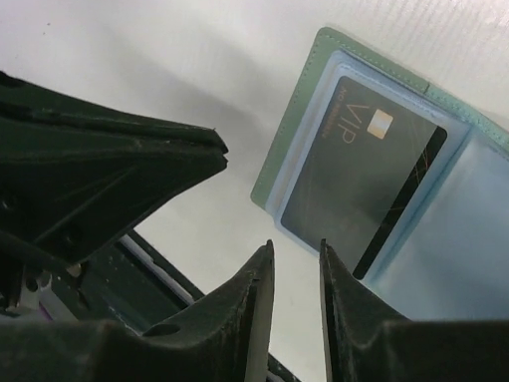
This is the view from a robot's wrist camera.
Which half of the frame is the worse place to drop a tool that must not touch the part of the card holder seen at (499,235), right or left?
right
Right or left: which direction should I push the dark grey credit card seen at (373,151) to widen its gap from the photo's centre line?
right
